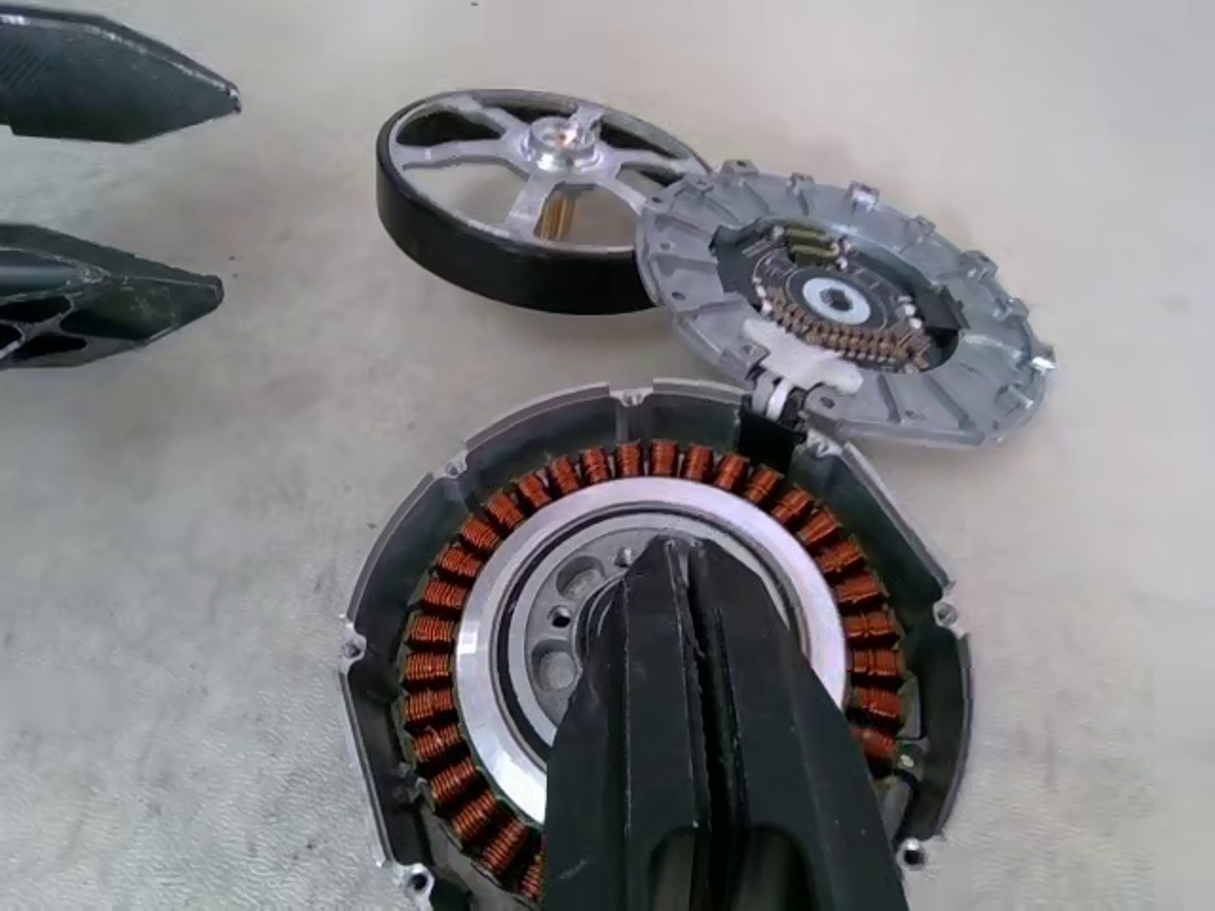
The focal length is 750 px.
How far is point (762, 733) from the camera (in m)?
0.064
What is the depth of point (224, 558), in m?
0.148
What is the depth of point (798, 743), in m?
0.064
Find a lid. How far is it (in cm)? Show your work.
Location: (828, 298)
Edges: (638, 260), (1052, 355)
Size in pixels = sqrt((1052 - 638)^2 + (355 - 260)^2) = 425 px
True size ≈ 8.9 cm
Depth = focal length * true size / size in pixels = 750 * 8.9 / 425 = 15.7 cm
